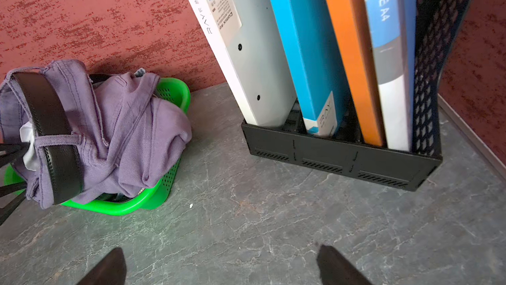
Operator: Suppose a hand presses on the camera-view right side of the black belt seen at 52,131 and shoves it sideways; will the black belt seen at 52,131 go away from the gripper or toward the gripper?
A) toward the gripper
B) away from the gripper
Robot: B)
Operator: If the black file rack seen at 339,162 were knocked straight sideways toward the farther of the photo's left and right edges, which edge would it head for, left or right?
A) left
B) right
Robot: A)
